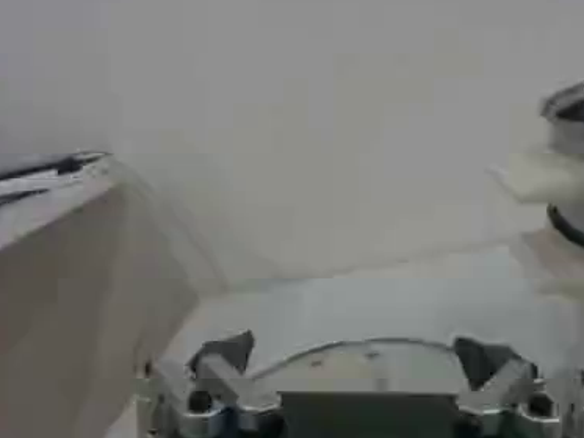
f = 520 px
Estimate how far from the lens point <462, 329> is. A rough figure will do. 51 cm
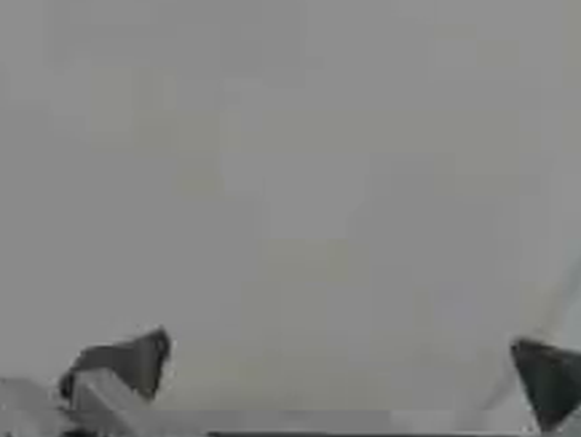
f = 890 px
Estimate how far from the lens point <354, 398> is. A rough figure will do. 68 cm
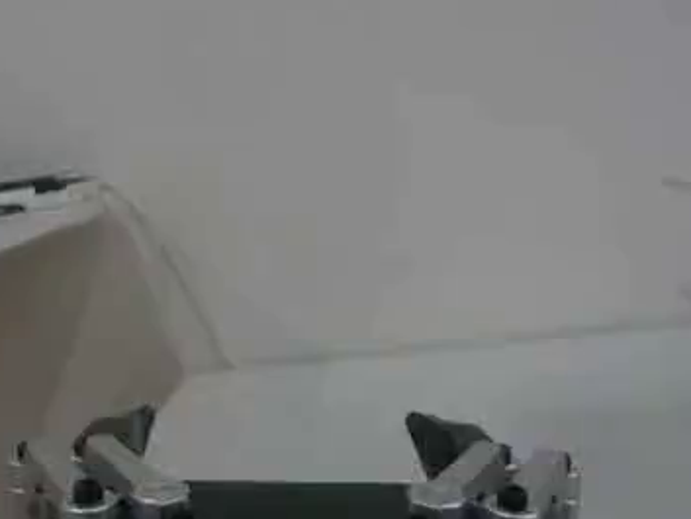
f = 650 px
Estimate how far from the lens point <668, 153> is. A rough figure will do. 64 cm
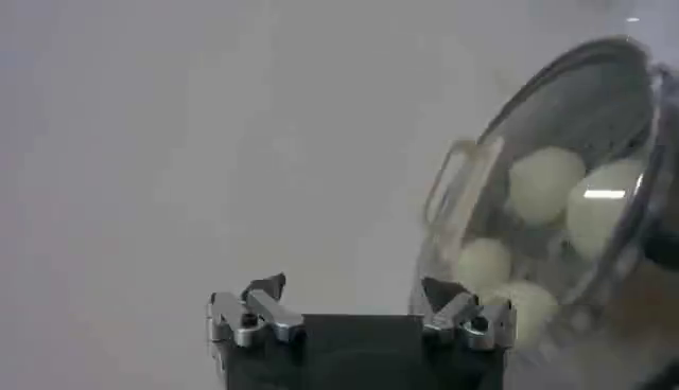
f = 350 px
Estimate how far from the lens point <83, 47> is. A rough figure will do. 59 cm
